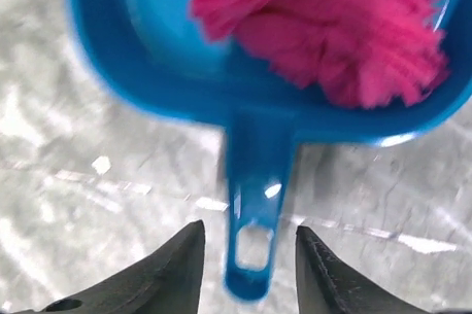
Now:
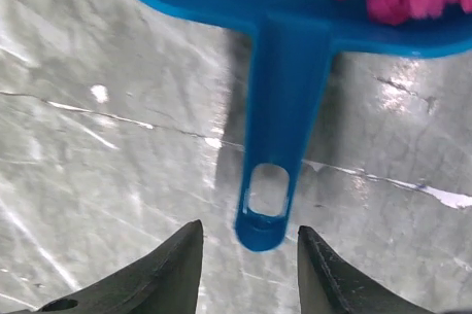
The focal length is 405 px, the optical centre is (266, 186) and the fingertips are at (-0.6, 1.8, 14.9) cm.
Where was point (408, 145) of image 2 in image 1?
[378, 201]
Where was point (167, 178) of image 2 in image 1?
[165, 234]
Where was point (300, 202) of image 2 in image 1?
[285, 250]
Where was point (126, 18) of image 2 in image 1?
[120, 105]
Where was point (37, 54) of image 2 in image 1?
[45, 135]
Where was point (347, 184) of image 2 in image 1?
[327, 236]
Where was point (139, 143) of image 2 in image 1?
[138, 205]
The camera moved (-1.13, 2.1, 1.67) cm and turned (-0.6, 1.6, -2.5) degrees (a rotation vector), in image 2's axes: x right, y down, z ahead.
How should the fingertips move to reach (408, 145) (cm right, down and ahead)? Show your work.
Match in image 1: (378, 201)
Lens distortion: small
Corrected for the turn = (378, 201) rotated by (0.6, -1.6, 2.5) degrees = (365, 201)
Shift in y = 201 − 145 = 56 px
Pixels from centre = 201 − 186 = 15 px
Depth = (focal length × move down − pixels from centre × move ahead) / shift = (405 × 2.1 − 15 × 1.67) / 56 = (850.5 − 25.05) / 56 = 825.45 / 56 = 14.7 cm
Right of the camera = (x − centre x) × depth / focal length = (408 − 266) × 14.7 / 405 = 5.2 cm
Down from the camera = (y − centre y) × depth / focal length = (145 − 186) × 14.7 / 405 = -1.5 cm
From the fingertips = (right, down, depth) − fingertips = (5.2, -1.5, 14.7) − (-0.6, 1.8, 14.9) = (5.8, -3.3, -0.2) cm
Between the fingers? no
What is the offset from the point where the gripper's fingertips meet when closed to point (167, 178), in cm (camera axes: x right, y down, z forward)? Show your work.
Match in image 1: (165, 234)
Lens distortion: small
Corrected for the turn = (165, 234) rotated by (0.6, -1.6, 2.5) degrees = (151, 225)
Shift in y = 225 − 178 = 47 px
Pixels from centre = 225 − 186 = 39 px
Depth = (focal length × move down − pixels from centre × move ahead) / shift = (405 × 2.1 − 39 × 1.67) / 47 = (850.5 − 65.13) / 47 = 785.37 / 47 = 16.7 cm
Right of the camera = (x − centre x) × depth / focal length = (167 − 266) × 16.7 / 405 = -4.1 cm
Down from the camera = (y − centre y) × depth / focal length = (178 − 186) × 16.7 / 405 = -0.3 cm
From the fingertips = (right, down, depth) − fingertips = (-4.1, -0.3, 16.7) − (-0.6, 1.8, 14.9) = (-3.5, -2.1, 1.8) cm
Between the fingers? no
